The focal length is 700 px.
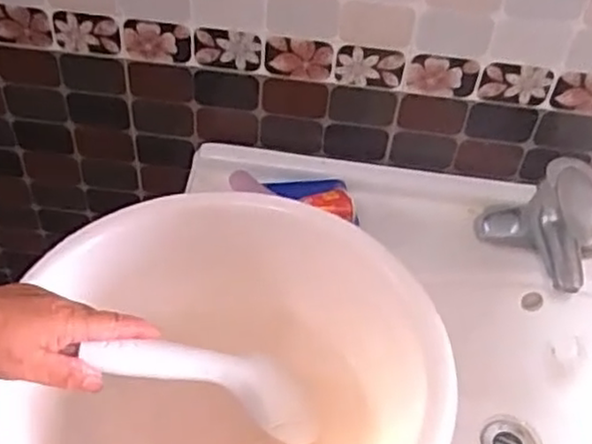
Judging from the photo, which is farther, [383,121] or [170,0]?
[383,121]

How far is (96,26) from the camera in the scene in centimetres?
74.6

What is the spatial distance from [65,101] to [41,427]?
0.400 m

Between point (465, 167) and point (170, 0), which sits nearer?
point (170, 0)

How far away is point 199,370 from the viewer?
52.5cm

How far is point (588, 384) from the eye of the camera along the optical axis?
78.5 cm

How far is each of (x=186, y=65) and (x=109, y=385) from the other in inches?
14.37

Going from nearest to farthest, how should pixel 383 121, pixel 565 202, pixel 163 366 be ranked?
pixel 163 366
pixel 565 202
pixel 383 121

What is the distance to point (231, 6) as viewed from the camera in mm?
705

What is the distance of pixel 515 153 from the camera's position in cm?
79.9

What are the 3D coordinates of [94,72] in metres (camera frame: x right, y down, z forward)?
(-0.227, -0.167, 0.791)

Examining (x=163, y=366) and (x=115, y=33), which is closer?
(x=163, y=366)

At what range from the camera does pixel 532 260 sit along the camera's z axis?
0.758 metres

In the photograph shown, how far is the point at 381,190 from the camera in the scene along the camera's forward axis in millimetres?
816

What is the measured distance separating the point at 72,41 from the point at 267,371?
0.434 meters

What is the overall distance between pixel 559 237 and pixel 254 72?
357 mm

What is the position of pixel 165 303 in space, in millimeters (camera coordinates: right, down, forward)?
(-118, 74, 626)

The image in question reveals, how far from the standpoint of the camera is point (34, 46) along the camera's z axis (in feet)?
2.549

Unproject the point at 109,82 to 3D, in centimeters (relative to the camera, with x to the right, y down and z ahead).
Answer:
(-21.2, -15.7, 79.8)

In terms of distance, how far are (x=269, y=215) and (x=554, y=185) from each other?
0.301 metres

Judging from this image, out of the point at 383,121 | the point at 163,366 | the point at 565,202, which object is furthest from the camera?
the point at 383,121

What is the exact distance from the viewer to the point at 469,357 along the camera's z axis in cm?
79.2

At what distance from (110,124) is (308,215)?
0.342 m
